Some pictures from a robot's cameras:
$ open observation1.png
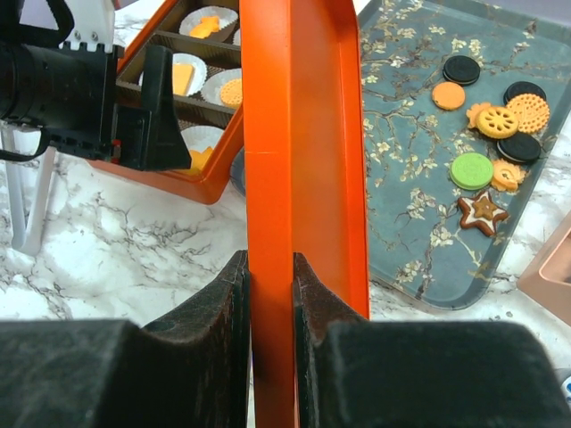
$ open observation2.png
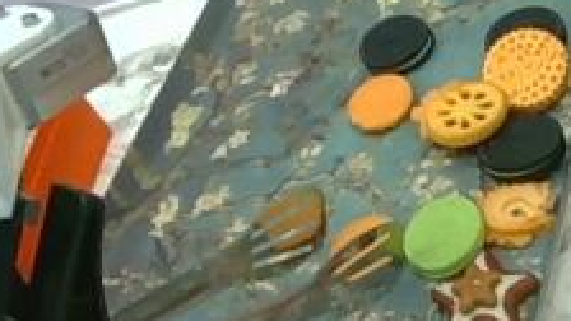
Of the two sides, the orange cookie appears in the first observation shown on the right.
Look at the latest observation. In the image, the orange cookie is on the right.
